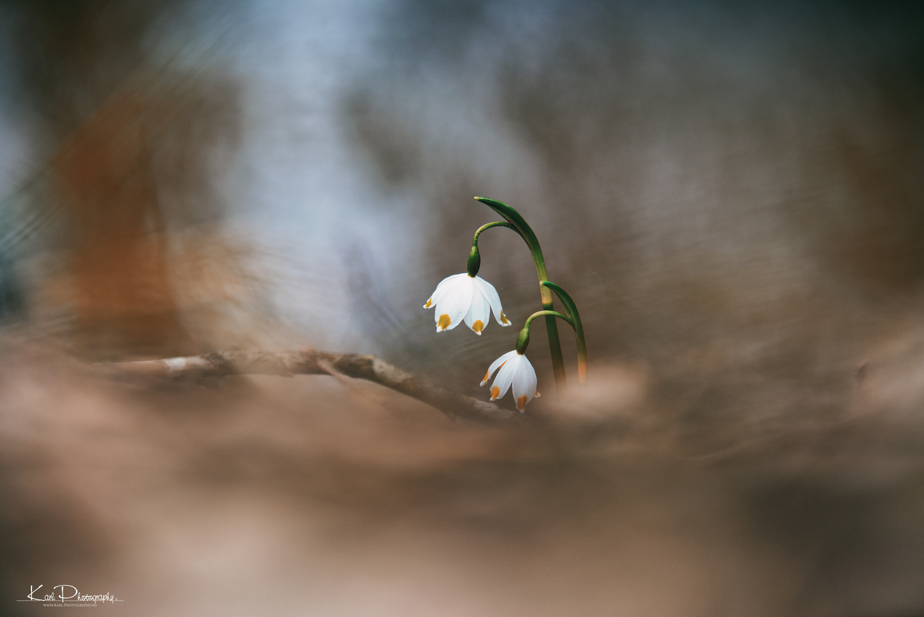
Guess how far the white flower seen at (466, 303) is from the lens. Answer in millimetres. 157 millimetres.
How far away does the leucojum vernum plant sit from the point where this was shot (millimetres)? 160 millimetres.
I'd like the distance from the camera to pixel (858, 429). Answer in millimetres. 146 millimetres.
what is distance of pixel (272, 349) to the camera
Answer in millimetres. 211 millimetres.
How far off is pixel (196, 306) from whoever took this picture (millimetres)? 217 millimetres.
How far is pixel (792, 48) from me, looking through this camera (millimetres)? 195 millimetres.
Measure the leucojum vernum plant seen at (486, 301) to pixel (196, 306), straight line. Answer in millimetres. 119 millimetres.
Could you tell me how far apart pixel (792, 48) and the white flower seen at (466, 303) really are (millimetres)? 143 millimetres.
